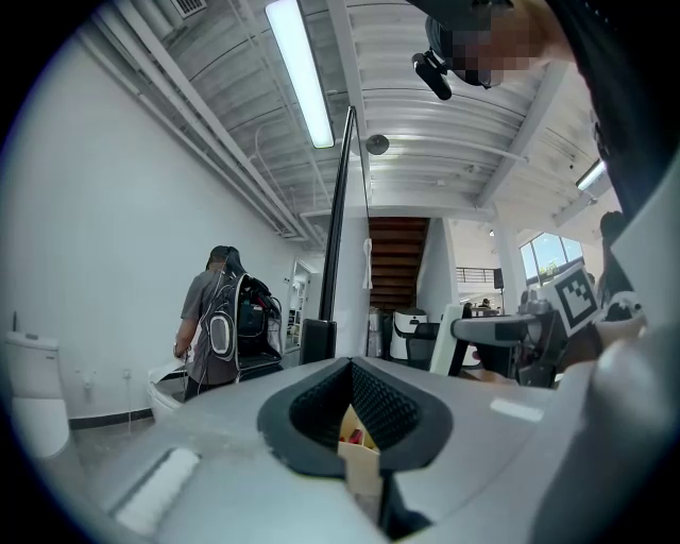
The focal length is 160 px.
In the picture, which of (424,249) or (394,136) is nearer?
(394,136)

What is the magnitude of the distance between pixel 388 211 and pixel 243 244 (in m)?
2.134

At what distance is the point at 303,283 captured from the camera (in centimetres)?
394.1

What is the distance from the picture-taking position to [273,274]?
2807 millimetres

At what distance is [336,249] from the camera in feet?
0.700

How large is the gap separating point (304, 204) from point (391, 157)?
150.6cm

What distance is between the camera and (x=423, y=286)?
2947 millimetres

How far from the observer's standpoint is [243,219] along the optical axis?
81.01 inches

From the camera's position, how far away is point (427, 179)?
5.647 ft

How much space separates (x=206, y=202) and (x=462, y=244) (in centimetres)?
564.8

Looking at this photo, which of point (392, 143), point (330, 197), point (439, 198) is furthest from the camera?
point (330, 197)

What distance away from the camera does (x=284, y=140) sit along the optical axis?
1405mm

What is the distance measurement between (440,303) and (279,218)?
277.9 centimetres

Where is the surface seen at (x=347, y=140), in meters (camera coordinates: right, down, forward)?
(0.008, -0.277, 0.272)

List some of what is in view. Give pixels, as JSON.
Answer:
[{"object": "tray", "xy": [357, 429]}]

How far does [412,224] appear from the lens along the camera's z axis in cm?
236.9

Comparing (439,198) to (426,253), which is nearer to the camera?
(439,198)

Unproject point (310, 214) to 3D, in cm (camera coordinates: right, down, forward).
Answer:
(-51.5, -95.3, 236.7)
